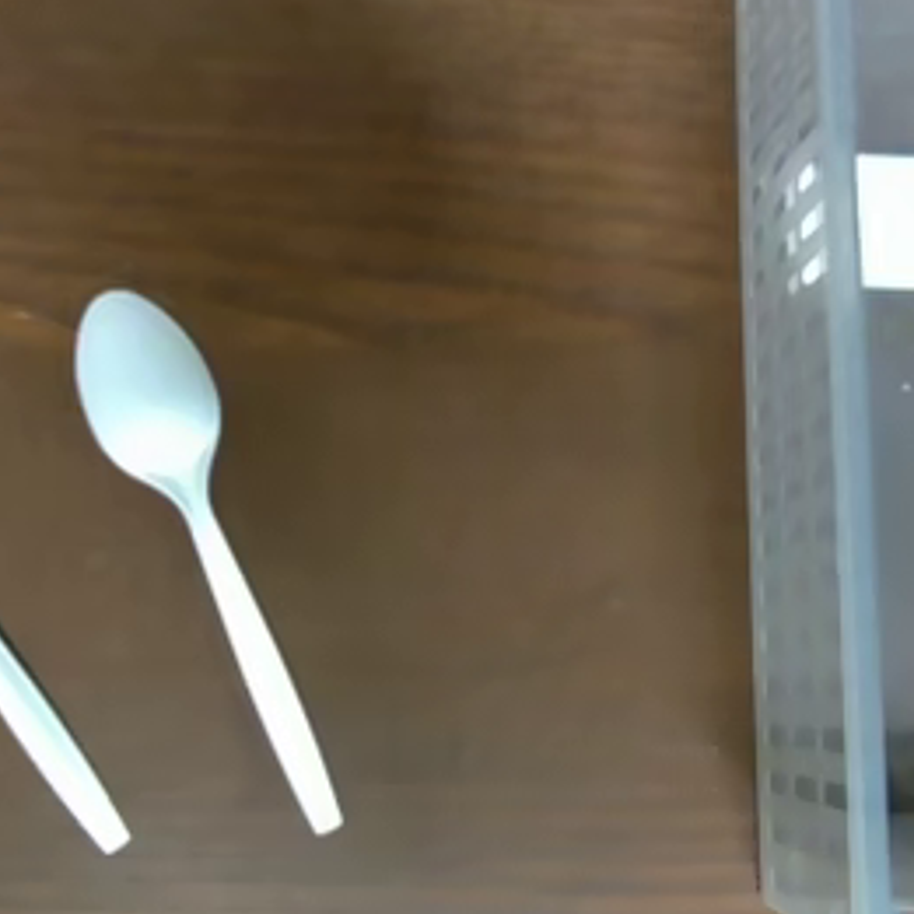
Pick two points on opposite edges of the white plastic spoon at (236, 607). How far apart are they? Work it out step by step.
Physical size: about 16.8 cm
Edge pixels: (105, 294), (329, 830)
Size in pixels = sqrt((329 - 105)^2 + (830 - 294)^2) = 581 px
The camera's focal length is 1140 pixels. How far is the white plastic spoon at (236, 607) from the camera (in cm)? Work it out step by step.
Depth = focal length * physical size / size in pixels = 1140 * 16.8 / 581 = 33.0 cm
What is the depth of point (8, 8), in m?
0.344
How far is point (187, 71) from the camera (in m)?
0.347
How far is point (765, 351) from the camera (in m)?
0.330
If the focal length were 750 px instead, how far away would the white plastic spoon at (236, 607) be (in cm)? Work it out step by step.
Depth = focal length * physical size / size in pixels = 750 * 16.8 / 581 = 21.7 cm
